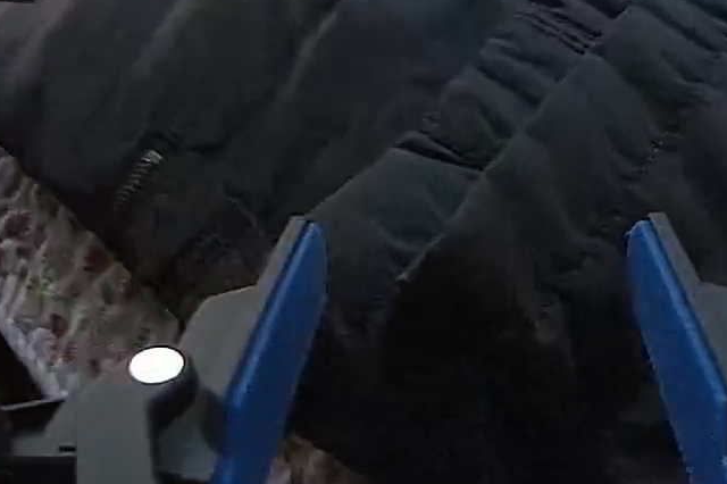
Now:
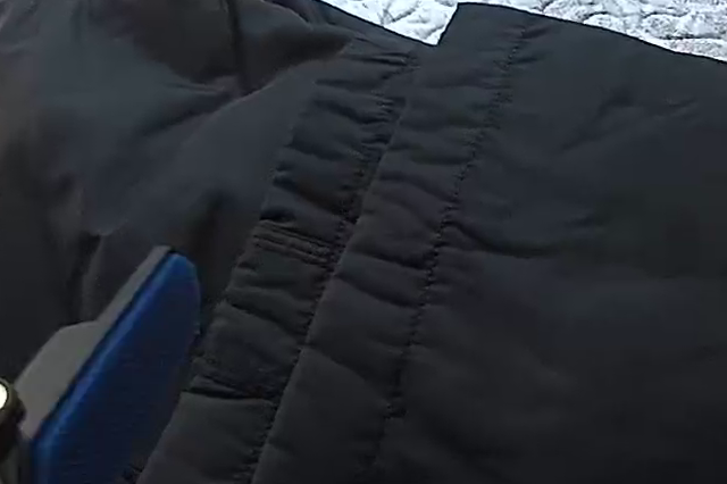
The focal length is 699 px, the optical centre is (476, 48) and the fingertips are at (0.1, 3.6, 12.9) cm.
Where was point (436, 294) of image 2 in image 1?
[701, 100]
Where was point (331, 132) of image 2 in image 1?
out of view
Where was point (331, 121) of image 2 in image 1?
out of view
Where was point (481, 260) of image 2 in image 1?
out of view
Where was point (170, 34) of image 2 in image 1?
out of view
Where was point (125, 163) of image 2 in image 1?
out of view
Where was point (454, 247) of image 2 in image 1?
out of view
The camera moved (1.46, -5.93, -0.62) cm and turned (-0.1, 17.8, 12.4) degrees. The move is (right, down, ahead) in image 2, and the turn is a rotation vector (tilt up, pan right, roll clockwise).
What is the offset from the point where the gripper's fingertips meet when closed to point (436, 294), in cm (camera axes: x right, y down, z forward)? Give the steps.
In image 1: (701, 100)
Lens distortion: small
Without the rotation = (701, 100) rotated by (0.1, -17.8, -12.4) degrees = (484, 72)
Parallax in y = 72 - 294 = -222 px
Pixels from centre = 72 - 48 = 24 px
Depth = (focal length · move down - pixels from centre · move ahead) / parallax = (699 · (-5.93) - 24 · (-0.62)) / (-222) = (-4145.07 - (-14.88)) / (-222) = -4130.19 / (-222) = 18.6 cm
Right of the camera ≈ -1.1 cm
Down from the camera ≈ 6.9 cm
From the fingertips = (right, down, depth) - fingertips = (-1.1, 6.9, 18.6) - (0.1, 3.6, 12.9) = (-1.2, 3.3, 5.7) cm
Between the fingers? no
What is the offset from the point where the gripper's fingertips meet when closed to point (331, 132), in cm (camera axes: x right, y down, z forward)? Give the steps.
In image 1: out of view, so can't triangulate
Depth ≈ 23.1 cm
Right of the camera = (x - centre x) · depth / focal length = (331 - 476) · 23.1 / 699 = -4.8 cm
Down from the camera = (y - centre y) · depth / focal length = (132 - 48) · 23.1 / 699 = 2.8 cm
From the fingertips = (right, down, depth) - fingertips = (-4.8, 2.8, 23.1) - (0.1, 3.6, 12.9) = (-4.9, -0.8, 10.2) cm
Between the fingers? no
